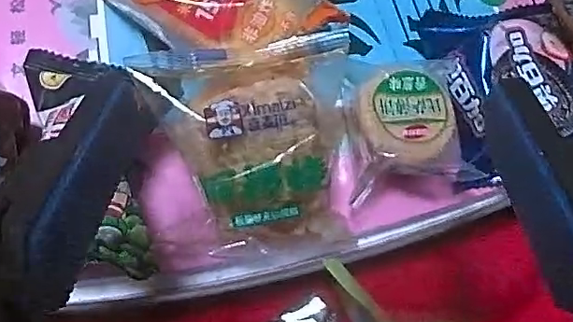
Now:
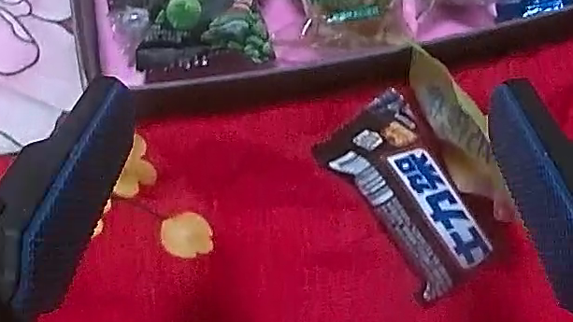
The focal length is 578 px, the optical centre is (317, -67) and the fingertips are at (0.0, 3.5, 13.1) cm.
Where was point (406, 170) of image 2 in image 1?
out of view
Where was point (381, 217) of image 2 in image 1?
out of view
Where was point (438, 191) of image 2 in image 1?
out of view
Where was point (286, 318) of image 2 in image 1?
out of view
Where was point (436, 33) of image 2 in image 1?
[375, 218]
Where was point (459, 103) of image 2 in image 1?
out of view
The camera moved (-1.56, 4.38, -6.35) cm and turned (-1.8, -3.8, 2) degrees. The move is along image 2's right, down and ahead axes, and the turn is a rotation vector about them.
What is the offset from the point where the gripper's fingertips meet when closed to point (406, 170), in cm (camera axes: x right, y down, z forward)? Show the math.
Same point in image 1: out of view, so can't triangulate
Depth: about 19.1 cm
Right of the camera: about 3.2 cm
Down from the camera: about 8.4 cm
From the fingertips = (right, down, depth) - fingertips = (3.2, 8.4, 19.1) - (0.0, 3.5, 13.1) = (3.2, 4.9, 6.0) cm
Between the fingers? no
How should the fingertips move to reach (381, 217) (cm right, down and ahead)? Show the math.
Same point in image 1: out of view, so can't triangulate
Depth: about 18.7 cm
Right of the camera: about 2.3 cm
Down from the camera: about 10.1 cm
From the fingertips = (right, down, depth) - fingertips = (2.3, 10.1, 18.7) - (0.0, 3.5, 13.1) = (2.3, 6.6, 5.6) cm
Between the fingers? no
